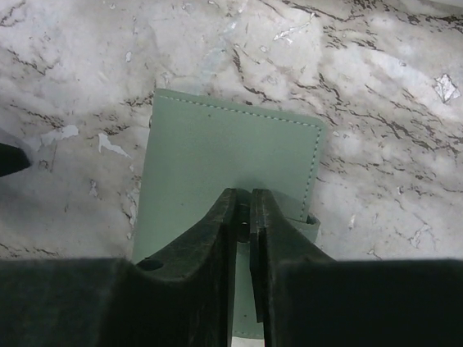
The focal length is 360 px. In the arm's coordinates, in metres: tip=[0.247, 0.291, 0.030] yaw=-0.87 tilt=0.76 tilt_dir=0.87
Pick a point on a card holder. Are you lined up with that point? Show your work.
Card holder: pixel (229, 154)
Going straight down, the gripper lands at: (255, 186)
Error right in the image ≈ -0.008 m
Error up in the image ≈ 0.017 m
Image right, in the arm's axes = (cos(yaw), sin(yaw)) = (cos(-0.87), sin(-0.87)) = (0.645, -0.764)
Image up, in the arm's axes = (-sin(yaw), cos(yaw)) = (0.764, 0.645)
Move = error right * image right + error up * image up = -0.008 * (0.645, -0.764) + 0.017 * (0.764, 0.645) = (0.008, 0.017) m
New position = tip + move = (0.247, 0.291) + (0.008, 0.017) = (0.255, 0.308) m
Length of the move = sqrt(0.008^2 + 0.017^2) = 0.019 m
Lined up (within 0.02 m)? 0.019 < 0.02, so yes
